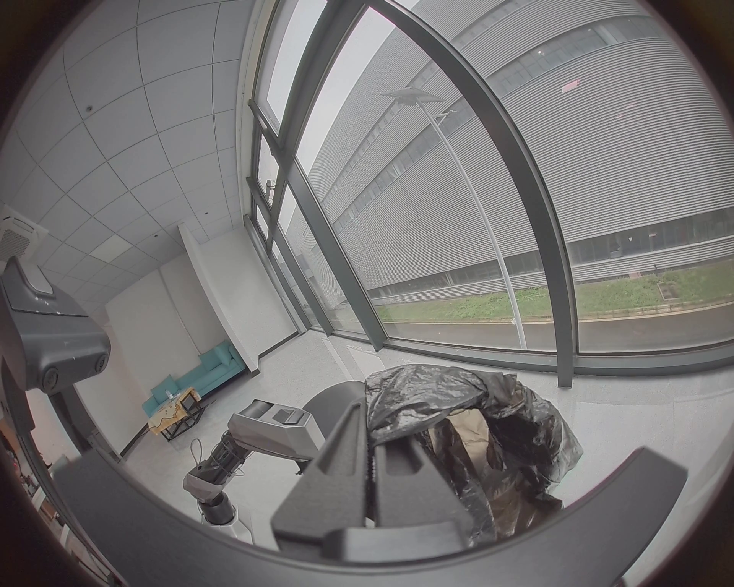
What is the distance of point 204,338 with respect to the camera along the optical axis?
4472 mm

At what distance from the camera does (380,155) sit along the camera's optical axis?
880 millimetres

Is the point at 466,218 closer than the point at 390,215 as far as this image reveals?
Yes

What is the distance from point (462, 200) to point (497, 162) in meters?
0.208

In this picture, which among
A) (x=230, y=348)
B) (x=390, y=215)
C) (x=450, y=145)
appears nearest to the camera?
(x=450, y=145)

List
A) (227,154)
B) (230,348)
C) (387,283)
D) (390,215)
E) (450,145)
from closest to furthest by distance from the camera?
(450,145) → (390,215) → (387,283) → (227,154) → (230,348)

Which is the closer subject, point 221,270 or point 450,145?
point 450,145

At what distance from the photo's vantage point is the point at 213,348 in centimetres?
457.7

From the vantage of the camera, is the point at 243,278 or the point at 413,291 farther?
the point at 243,278

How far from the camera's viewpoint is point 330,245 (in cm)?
164.7

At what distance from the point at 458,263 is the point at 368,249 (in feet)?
2.193

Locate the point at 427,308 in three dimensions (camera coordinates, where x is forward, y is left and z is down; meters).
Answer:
(1.211, -0.381, 0.089)

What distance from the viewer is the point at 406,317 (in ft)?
4.670

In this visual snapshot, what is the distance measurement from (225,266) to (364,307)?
4772mm

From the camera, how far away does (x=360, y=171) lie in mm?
1041

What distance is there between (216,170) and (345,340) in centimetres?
364.4

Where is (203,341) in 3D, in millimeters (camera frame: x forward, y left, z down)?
(4467, 4532, 1301)

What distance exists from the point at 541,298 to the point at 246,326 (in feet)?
18.145

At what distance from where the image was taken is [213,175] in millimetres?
2668

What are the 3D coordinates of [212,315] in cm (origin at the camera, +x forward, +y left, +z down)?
(457.3, 421.7, 58.5)

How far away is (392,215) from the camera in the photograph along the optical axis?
1047mm

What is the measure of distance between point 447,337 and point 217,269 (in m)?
5.740

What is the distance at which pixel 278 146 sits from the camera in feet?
4.817
